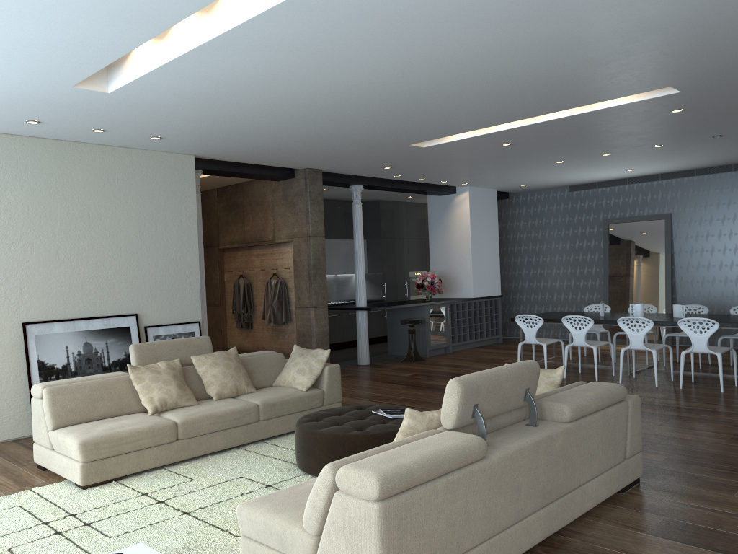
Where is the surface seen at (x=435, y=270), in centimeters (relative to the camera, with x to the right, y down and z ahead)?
(129, -13, 1239)

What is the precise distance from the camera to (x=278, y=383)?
20.8 feet

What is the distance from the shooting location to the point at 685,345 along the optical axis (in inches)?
432

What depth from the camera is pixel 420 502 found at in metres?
2.65

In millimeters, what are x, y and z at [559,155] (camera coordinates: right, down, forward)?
(2643, -1684, 8860)

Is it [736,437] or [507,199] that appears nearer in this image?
[736,437]

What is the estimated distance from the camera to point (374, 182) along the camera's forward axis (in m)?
10.4

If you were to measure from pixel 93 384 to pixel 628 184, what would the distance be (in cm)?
971

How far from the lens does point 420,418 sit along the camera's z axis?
10.6 feet

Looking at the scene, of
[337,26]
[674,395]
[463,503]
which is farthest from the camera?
[674,395]

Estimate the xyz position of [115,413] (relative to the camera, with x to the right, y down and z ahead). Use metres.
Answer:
(-2.08, 1.12, 5.26)

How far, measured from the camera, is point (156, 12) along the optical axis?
3.59m

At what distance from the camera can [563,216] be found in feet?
40.8

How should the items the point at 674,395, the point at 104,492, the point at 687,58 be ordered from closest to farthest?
the point at 104,492, the point at 687,58, the point at 674,395

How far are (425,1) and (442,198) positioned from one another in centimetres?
869

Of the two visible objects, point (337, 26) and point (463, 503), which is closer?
point (463, 503)

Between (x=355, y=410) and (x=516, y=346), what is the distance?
23.6 ft

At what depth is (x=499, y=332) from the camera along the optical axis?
1250cm

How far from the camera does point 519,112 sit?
6.30m

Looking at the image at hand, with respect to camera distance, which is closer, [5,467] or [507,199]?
[5,467]

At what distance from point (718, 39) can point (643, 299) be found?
24.8 feet

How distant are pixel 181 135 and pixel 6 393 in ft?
10.1

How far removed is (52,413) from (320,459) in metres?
2.15
